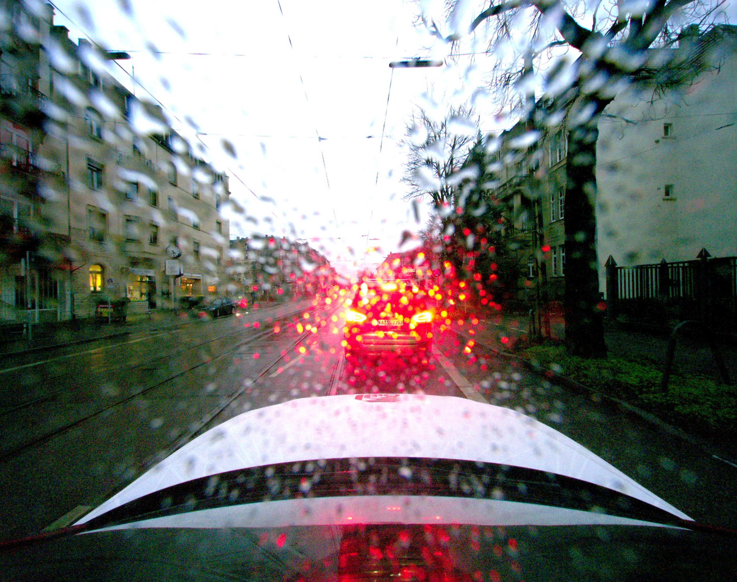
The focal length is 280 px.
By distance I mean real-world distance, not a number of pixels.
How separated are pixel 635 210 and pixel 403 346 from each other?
2064 centimetres

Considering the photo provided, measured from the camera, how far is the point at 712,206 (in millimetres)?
15777

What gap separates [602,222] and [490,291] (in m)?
8.26

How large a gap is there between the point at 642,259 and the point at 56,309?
117 ft

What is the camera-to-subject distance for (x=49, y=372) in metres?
5.77

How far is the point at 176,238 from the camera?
26924 mm

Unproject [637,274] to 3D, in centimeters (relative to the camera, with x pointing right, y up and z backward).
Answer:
(815, 47, -854)

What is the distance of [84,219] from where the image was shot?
58.3 ft

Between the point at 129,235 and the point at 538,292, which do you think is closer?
the point at 538,292

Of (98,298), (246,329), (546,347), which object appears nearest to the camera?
(546,347)

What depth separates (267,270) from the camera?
186ft

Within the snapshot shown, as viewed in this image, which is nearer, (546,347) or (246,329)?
(546,347)

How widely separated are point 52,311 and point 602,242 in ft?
109

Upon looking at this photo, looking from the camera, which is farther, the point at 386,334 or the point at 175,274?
the point at 175,274

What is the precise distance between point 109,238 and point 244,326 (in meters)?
14.9

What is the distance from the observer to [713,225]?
15767mm

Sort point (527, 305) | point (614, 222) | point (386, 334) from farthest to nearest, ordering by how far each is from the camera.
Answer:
point (614, 222)
point (527, 305)
point (386, 334)

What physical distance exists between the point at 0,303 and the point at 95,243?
6081 millimetres

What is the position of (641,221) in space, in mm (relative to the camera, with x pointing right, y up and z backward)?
(16768, 4183, -17263)

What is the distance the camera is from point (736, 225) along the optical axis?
48.7 feet

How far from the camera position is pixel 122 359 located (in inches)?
272

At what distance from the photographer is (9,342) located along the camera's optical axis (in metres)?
9.36

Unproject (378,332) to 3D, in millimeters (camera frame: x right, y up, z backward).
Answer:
(98, -799, -5241)
